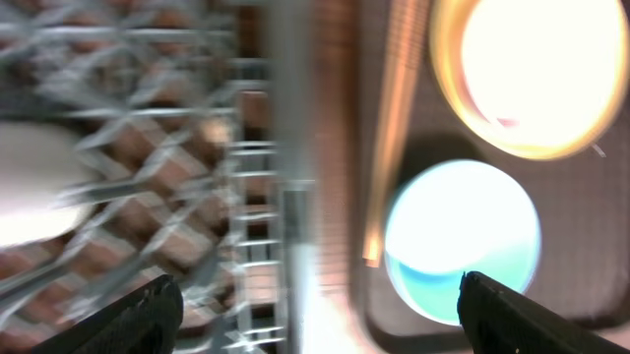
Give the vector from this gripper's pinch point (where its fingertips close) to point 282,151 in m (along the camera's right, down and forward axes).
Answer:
(-0.026, -0.053, 0.145)

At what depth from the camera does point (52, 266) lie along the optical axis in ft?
0.73

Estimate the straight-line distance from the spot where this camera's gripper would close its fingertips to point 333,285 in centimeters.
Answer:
18.0

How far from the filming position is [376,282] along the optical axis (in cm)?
27.1

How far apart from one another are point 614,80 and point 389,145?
225mm

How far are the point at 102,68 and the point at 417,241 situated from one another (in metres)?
0.27

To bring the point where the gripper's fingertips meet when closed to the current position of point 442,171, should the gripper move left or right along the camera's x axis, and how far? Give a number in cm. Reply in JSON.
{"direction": "right", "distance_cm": 10.0}

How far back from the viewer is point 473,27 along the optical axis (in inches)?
10.77

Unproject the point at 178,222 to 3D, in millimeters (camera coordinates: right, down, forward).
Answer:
(-103, 33, 236)

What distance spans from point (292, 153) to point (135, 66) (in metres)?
0.13

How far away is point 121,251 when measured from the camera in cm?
23.1

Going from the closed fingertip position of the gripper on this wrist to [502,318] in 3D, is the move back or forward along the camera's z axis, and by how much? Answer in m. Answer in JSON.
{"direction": "back", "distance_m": 0.021}

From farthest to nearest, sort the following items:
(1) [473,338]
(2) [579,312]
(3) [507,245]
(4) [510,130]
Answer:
(2) [579,312]
(4) [510,130]
(3) [507,245]
(1) [473,338]

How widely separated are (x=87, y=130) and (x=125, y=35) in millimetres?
71

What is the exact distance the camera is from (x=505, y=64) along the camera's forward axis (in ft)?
0.92

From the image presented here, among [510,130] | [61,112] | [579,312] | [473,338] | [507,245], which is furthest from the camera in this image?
[579,312]

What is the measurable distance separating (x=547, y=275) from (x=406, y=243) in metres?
0.15

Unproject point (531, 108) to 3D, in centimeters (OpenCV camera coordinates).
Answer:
(19.4, -6.3, 28.7)

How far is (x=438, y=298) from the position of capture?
0.806 feet

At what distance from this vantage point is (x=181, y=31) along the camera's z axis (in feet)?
0.74

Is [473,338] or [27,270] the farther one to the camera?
[27,270]

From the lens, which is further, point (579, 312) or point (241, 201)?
point (579, 312)

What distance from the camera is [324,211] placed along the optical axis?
0.860 ft

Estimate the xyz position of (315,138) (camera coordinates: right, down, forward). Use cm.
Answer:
(-0.2, -3.2, 25.8)

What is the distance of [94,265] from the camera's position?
228mm

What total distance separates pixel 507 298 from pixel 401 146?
20.5 cm

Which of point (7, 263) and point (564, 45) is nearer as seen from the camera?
point (7, 263)
